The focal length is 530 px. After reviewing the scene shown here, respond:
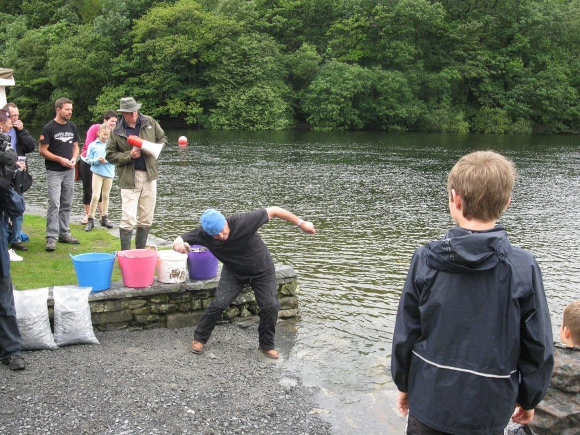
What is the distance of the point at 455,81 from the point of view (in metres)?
48.8

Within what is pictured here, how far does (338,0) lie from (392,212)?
42.0m

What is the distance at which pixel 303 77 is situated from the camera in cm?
4703

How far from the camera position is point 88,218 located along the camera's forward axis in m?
9.71

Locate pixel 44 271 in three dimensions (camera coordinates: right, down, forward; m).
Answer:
(-3.16, 0.70, 6.88)

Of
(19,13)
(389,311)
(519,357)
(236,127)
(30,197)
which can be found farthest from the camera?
(19,13)

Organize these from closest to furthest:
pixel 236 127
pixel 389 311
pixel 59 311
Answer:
pixel 59 311, pixel 389 311, pixel 236 127

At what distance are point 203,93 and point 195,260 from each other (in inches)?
1578

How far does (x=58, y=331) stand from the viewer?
5.57 m

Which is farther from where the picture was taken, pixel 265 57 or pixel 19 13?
pixel 19 13

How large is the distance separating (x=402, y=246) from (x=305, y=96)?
3718 centimetres

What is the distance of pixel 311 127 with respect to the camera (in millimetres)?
46219

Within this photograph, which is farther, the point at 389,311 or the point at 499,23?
the point at 499,23

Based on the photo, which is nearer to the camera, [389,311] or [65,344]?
[65,344]

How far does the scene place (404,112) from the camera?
45.0 meters

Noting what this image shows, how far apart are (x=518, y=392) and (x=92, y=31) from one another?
50.2 m

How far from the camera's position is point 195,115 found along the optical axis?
44.6 metres

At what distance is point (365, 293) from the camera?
8180 mm

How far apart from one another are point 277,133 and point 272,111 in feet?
14.7

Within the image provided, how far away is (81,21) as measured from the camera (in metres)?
52.7

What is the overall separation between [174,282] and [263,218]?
1.53 meters

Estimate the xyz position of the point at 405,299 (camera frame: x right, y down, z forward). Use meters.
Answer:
(0.55, 0.40, 2.57)

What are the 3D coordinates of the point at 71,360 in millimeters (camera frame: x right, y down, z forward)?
(-2163, 1413, 5281)
